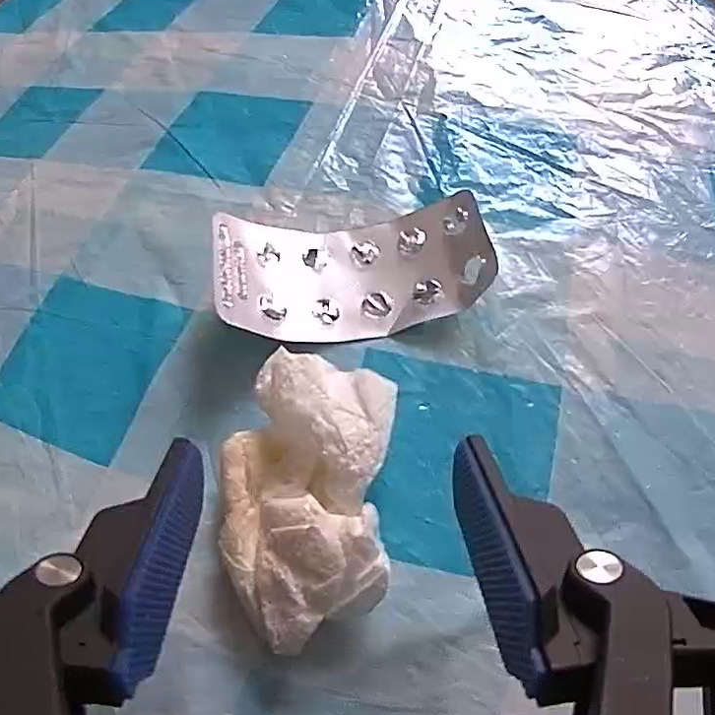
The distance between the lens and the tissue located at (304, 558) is 11.2 cm.
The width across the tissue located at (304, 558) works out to 3.3 cm.
